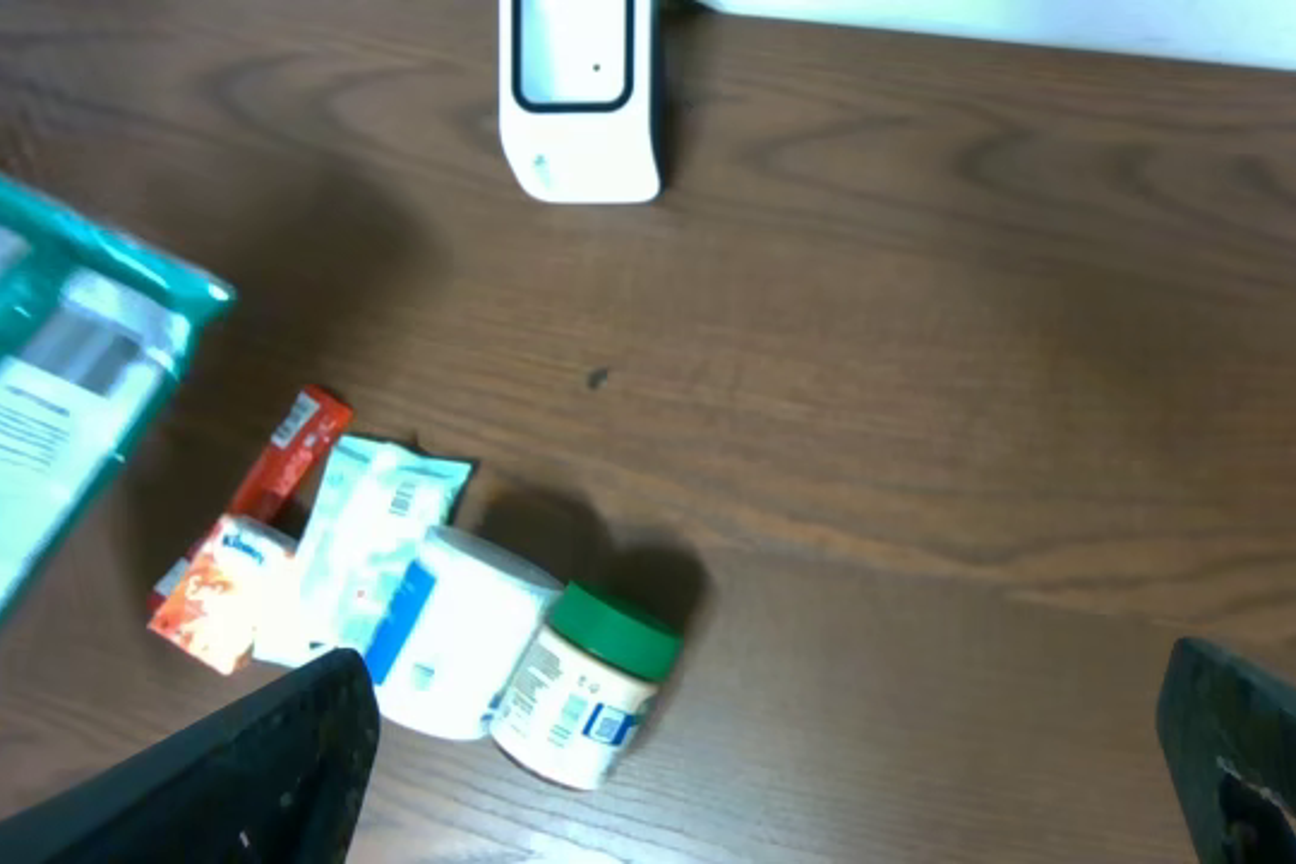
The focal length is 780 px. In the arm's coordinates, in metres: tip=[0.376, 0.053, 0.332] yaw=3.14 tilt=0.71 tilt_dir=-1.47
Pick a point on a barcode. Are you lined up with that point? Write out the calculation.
Barcode: pixel (80, 349)
Spot straight below the gripper: (811, 667)
Error right in the picture: about -0.334 m
Error up in the picture: about 0.141 m
Picture right, in the arm's axes = (cos(yaw), sin(yaw)) = (cos(3.14), sin(3.14)) = (-1.000, 0.002)
Picture up, in the arm's axes = (-sin(yaw), cos(yaw)) = (-0.002, -1.000)
Move = error right * picture right + error up * picture up = -0.334 * (-1.000, 0.002) + 0.141 * (-0.002, -1.000) = (0.334, -0.142) m
Target = tip + move = (0.376, 0.053) + (0.334, -0.142) = (0.710, -0.089) m
Distance to move = sqrt(0.334^2 + (-0.142)^2) = 0.363 m
Lined up (within 0.02 m)? 0.363 >= 0.02, so no
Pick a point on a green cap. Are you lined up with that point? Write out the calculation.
Green cap: pixel (608, 627)
Spot straight below the gripper: (811, 667)
Error right in the picture: about -0.095 m
Error up in the picture: about 0.019 m
Picture right, in the arm's axes = (cos(yaw), sin(yaw)) = (cos(3.14), sin(3.14)) = (-1.000, 0.002)
Picture up, in the arm's axes = (-sin(yaw), cos(yaw)) = (-0.002, -1.000)
Move = error right * picture right + error up * picture up = -0.095 * (-1.000, 0.002) + 0.019 * (-0.002, -1.000) = (0.095, -0.019) m
Target = tip + move = (0.376, 0.053) + (0.095, -0.019) = (0.471, 0.034) m
Distance to move = sqrt(0.095^2 + (-0.019)^2) = 0.097 m
Lined up (within 0.02 m)? 0.097 >= 0.02, so no
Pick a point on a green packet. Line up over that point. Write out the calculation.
Green packet: pixel (102, 303)
Spot straight below the gripper: (811, 667)
Error right in the picture: about -0.330 m
Error up in the picture: about 0.164 m
Picture right, in the arm's axes = (cos(yaw), sin(yaw)) = (cos(3.14), sin(3.14)) = (-1.000, 0.002)
Picture up, in the arm's axes = (-sin(yaw), cos(yaw)) = (-0.002, -1.000)
Move = error right * picture right + error up * picture up = -0.330 * (-1.000, 0.002) + 0.164 * (-0.002, -1.000) = (0.330, -0.165) m
Target = tip + move = (0.376, 0.053) + (0.330, -0.165) = (0.706, -0.112) m
Distance to move = sqrt(0.330^2 + (-0.165)^2) = 0.369 m
Lined up to begin with (within 0.02 m)? 0.369 >= 0.02, so no
